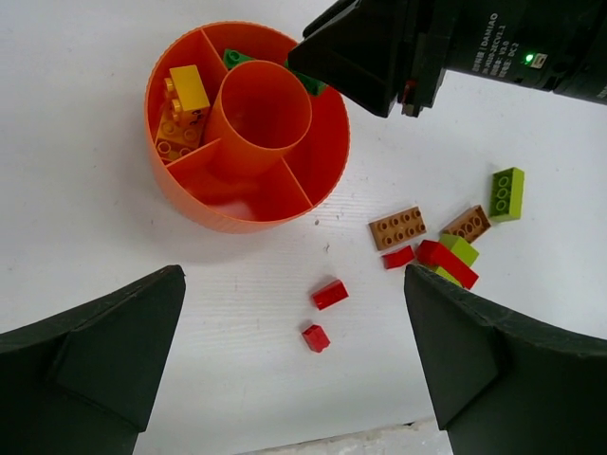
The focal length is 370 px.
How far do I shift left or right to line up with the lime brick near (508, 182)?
Right 10.2 inches
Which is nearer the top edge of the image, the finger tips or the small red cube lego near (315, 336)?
The finger tips
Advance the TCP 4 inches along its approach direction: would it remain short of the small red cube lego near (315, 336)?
No
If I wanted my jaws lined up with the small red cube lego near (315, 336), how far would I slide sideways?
Right 0.6 inches
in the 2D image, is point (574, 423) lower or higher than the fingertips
Lower
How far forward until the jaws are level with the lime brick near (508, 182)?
10.0 inches
